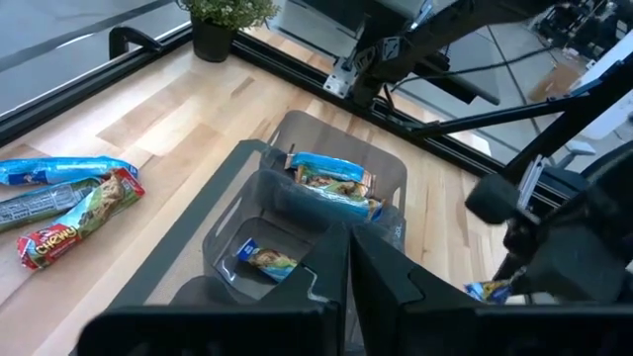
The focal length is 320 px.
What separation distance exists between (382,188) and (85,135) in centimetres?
41.3

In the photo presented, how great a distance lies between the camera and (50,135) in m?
0.39

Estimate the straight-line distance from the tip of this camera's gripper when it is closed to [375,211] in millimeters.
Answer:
362

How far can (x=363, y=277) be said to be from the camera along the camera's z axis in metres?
0.08

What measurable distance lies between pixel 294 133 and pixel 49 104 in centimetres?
31.3

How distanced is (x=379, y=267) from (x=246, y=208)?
1.168 feet

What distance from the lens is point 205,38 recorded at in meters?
0.57

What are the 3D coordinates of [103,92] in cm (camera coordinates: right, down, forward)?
(-31.5, -13.0, 46.3)

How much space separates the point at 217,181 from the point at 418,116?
1.672ft

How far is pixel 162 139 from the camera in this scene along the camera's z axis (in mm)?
449

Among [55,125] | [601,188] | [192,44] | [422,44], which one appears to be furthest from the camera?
[192,44]

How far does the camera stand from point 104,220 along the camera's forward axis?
1.108ft

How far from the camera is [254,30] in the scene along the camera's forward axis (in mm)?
726

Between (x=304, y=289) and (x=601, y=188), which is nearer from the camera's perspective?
(x=304, y=289)

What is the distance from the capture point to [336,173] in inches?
19.02

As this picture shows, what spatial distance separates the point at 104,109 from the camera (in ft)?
1.46

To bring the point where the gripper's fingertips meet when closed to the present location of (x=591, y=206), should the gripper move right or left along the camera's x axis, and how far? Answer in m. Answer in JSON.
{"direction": "right", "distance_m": 0.217}

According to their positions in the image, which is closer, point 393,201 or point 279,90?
point 393,201

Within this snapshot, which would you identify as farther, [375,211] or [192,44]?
[192,44]

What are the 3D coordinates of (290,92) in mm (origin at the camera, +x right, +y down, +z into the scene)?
(-58, -179, 646)

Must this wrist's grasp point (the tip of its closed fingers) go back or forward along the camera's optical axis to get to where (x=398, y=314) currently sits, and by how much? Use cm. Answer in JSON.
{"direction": "back", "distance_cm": 5.0}

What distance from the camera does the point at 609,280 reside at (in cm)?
23.9

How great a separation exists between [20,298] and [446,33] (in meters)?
0.58

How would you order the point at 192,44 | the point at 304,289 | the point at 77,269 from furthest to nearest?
the point at 192,44 → the point at 77,269 → the point at 304,289

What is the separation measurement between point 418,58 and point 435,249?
31.8 cm

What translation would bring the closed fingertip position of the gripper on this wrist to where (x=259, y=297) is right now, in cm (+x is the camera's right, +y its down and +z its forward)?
(-7.6, 10.9, 24.3)

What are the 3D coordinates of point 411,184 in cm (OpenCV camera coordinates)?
(17.3, 0.6, 60.0)
